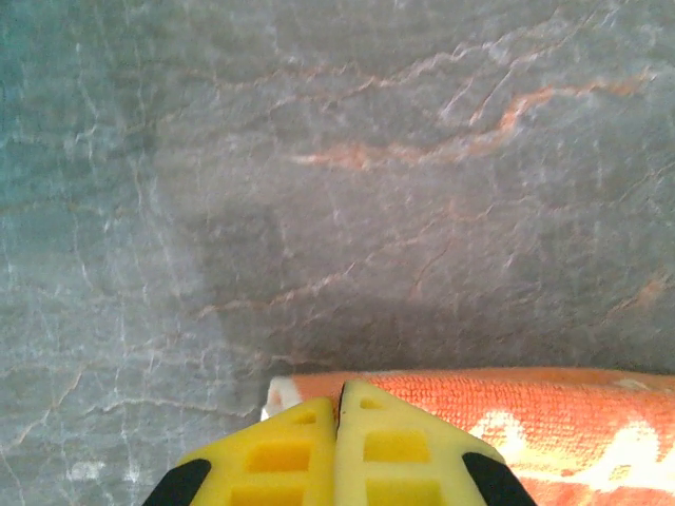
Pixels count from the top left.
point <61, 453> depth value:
14.9 centimeters
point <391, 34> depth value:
16.7 centimeters
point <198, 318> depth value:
15.7 centimeters
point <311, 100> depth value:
16.2 centimeters
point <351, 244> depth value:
16.8 centimeters
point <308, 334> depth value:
16.6 centimeters
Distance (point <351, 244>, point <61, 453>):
13.2 centimeters
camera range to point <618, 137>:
19.5 centimeters
